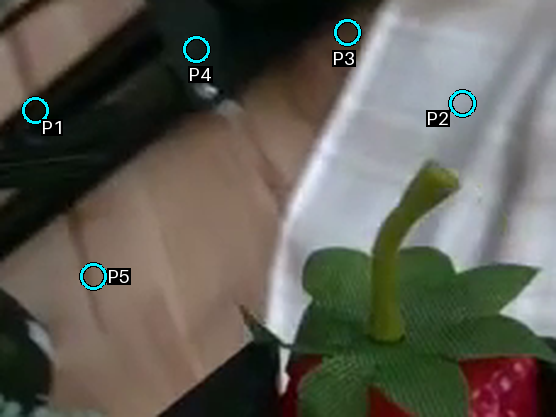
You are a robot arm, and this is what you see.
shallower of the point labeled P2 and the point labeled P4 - The point labeled P2.
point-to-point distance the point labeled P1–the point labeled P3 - 19.6 centimeters.
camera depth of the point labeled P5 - 44.8 centimeters.
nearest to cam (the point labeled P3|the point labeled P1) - The point labeled P3.
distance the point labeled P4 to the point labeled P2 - 15.0 centimeters.
